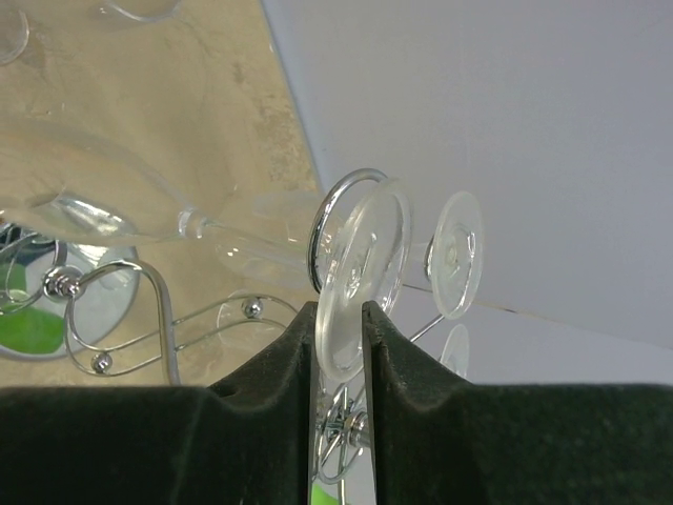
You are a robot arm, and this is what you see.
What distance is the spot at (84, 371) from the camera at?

The depth of the spot at (84, 371) is 40.7 centimetres.

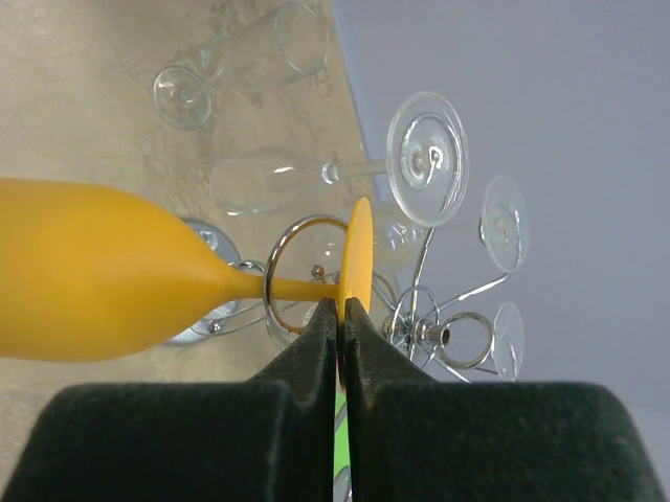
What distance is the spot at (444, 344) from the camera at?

The depth of the spot at (444, 344) is 24.2 centimetres.

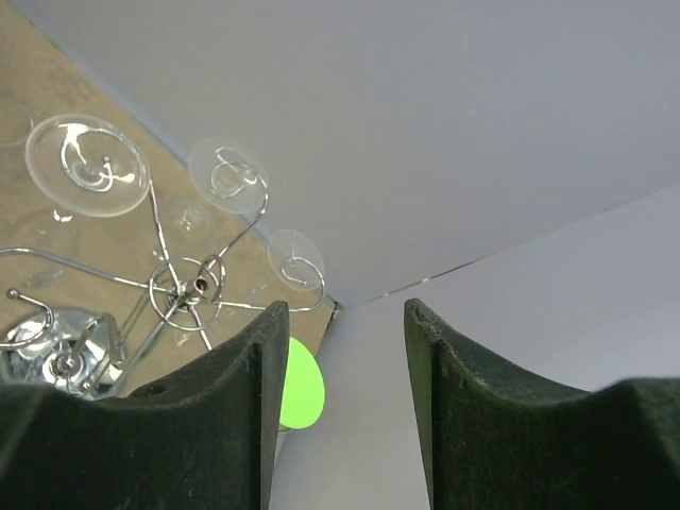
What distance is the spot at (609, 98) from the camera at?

The depth of the spot at (609, 98) is 50.6 centimetres.

